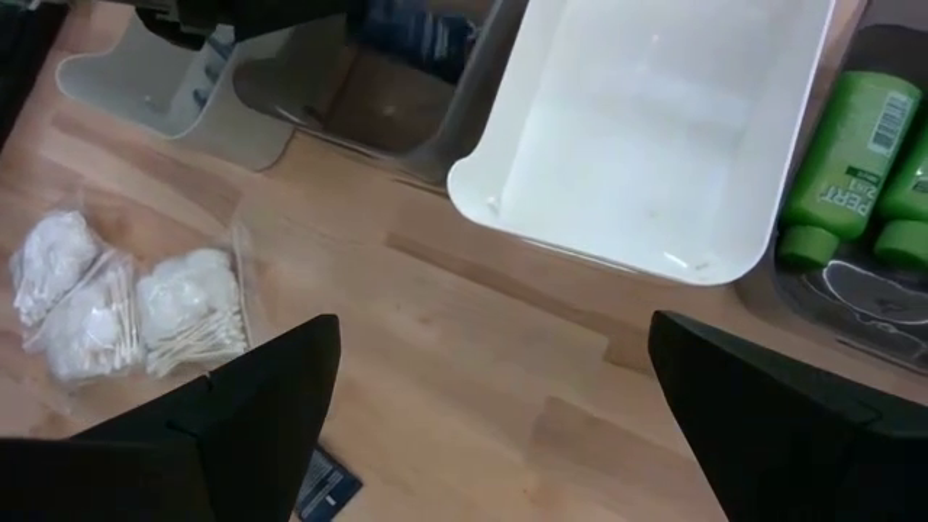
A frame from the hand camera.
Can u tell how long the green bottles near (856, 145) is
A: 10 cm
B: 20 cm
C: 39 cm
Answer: A
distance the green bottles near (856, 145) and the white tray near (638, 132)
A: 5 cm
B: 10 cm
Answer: B
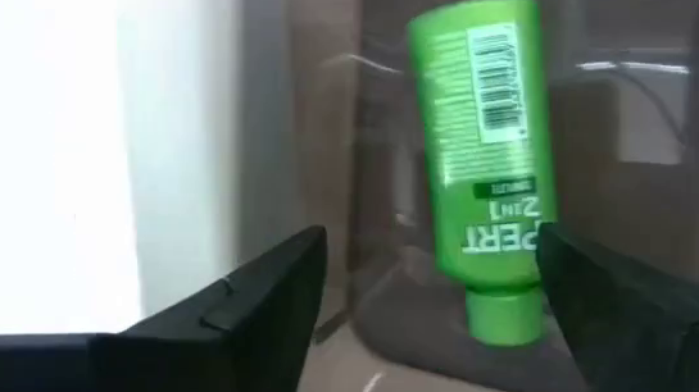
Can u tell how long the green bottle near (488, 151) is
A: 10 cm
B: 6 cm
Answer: A
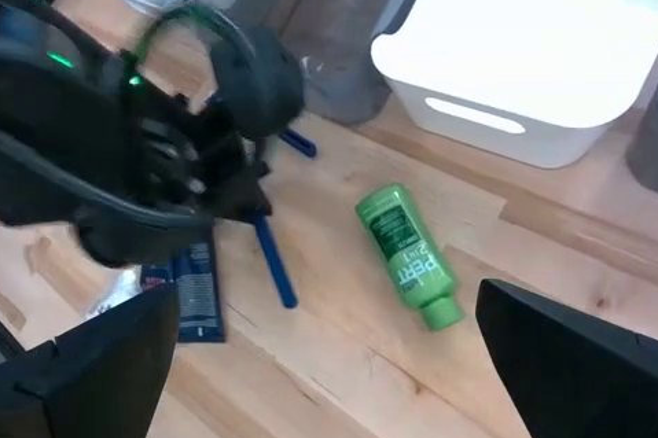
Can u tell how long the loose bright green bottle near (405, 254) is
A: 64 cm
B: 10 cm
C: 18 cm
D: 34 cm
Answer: B
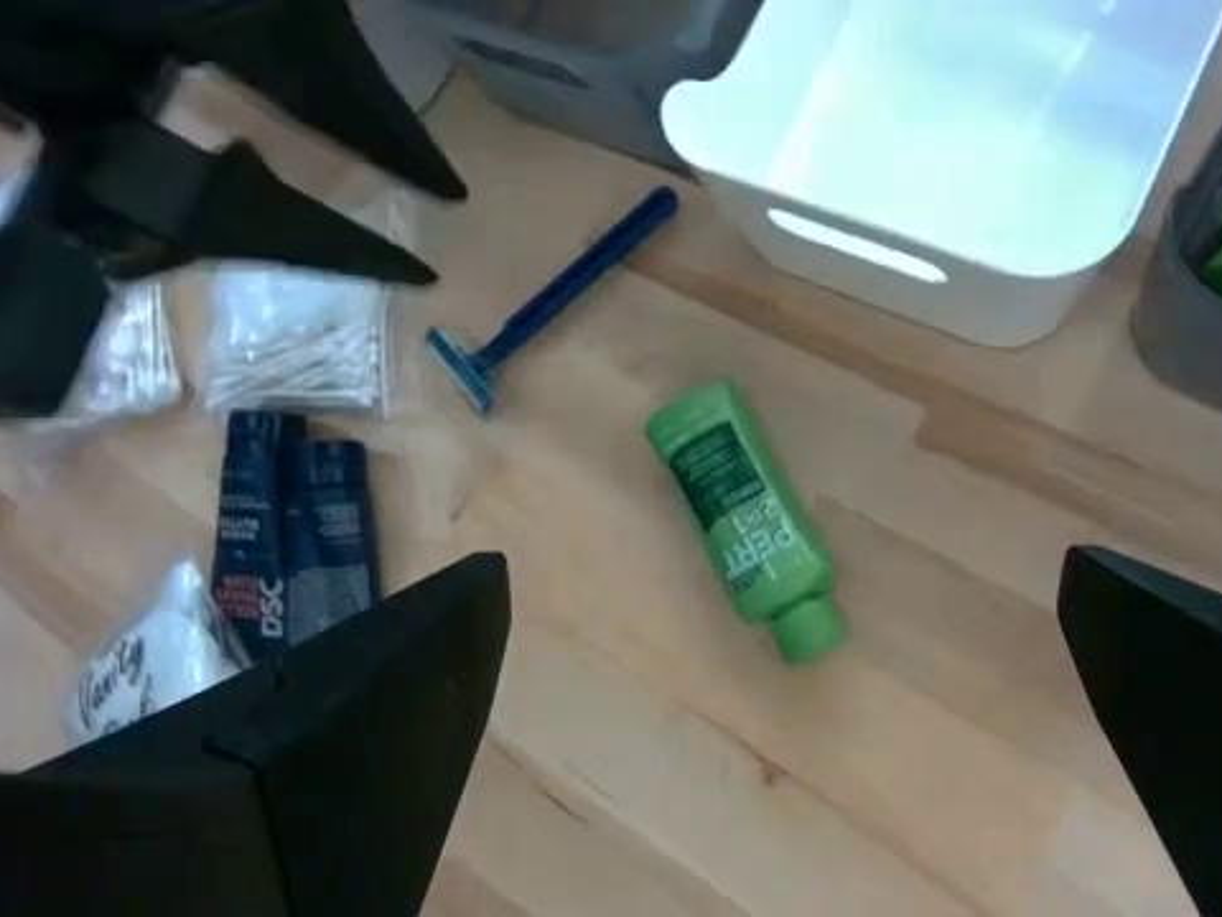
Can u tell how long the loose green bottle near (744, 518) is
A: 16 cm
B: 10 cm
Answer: B
